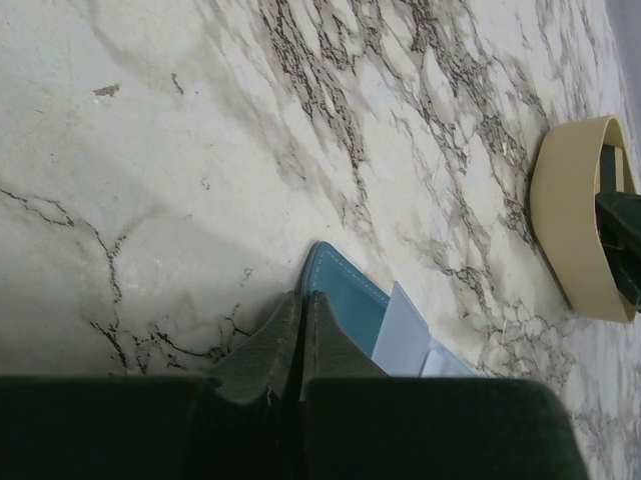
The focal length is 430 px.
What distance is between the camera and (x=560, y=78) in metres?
0.36

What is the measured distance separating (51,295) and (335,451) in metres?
0.10

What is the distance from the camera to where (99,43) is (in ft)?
0.35

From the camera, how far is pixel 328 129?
16.4 centimetres

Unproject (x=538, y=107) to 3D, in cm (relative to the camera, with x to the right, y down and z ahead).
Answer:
(16.2, -9.9, 32.0)

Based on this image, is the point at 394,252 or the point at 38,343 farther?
the point at 394,252

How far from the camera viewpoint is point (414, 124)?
205 millimetres

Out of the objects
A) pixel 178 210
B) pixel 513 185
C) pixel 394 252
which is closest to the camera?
pixel 178 210

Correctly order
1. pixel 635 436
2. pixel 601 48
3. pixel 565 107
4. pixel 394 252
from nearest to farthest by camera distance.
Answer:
1. pixel 394 252
2. pixel 565 107
3. pixel 601 48
4. pixel 635 436

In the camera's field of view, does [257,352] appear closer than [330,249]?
Yes

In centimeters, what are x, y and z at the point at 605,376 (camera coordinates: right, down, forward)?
(32.5, 15.6, 48.3)

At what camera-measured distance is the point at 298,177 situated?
0.15 meters

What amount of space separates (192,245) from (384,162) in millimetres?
97

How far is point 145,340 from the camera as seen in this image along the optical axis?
0.384 ft

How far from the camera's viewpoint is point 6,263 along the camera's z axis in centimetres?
9.5

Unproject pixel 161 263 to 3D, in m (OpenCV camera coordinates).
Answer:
(-0.044, 0.006, 0.120)

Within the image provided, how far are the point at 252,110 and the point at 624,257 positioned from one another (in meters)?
0.29

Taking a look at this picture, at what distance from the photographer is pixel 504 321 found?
0.28m

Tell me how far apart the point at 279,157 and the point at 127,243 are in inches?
2.29

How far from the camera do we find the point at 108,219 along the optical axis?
0.361 ft

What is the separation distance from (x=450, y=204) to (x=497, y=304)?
0.284 feet

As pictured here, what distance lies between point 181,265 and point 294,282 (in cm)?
4.3
